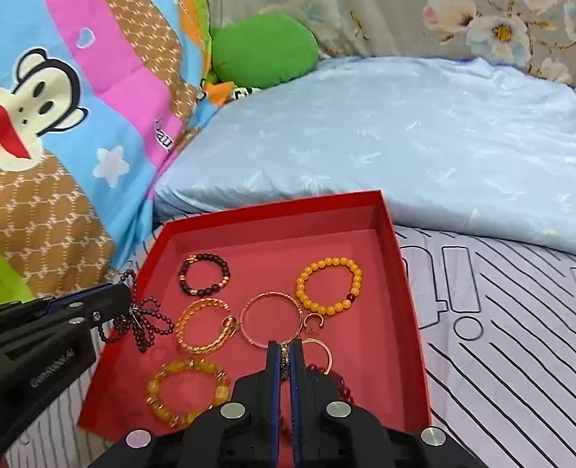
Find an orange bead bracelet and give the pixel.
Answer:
[329, 286]

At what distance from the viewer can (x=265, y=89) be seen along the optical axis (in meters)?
0.812

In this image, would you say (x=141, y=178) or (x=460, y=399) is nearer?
(x=460, y=399)

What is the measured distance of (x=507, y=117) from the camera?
435mm

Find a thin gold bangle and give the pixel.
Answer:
[272,320]

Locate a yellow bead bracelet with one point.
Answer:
[189,390]

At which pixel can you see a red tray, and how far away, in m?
(406, 300), 0.192 m

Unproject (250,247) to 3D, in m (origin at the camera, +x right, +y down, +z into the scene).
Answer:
(-0.041, 0.015, 0.334)

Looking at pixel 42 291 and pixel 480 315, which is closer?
pixel 480 315

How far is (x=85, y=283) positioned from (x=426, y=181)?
441mm

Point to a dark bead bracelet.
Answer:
(204,274)

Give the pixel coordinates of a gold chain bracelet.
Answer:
[206, 325]

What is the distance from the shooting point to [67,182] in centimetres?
32.3

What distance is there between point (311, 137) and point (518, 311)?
1.203 feet

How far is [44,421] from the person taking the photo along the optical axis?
0.649 feet

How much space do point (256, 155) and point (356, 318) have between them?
0.952 feet

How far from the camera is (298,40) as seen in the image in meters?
0.839

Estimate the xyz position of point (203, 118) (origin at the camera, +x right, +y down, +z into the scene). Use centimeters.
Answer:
(-18.9, -27.0, 64.3)

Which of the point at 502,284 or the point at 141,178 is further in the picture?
the point at 141,178

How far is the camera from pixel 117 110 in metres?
0.410

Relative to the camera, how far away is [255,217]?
0.319 metres

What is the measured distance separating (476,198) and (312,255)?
0.189 metres

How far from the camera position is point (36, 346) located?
68 millimetres
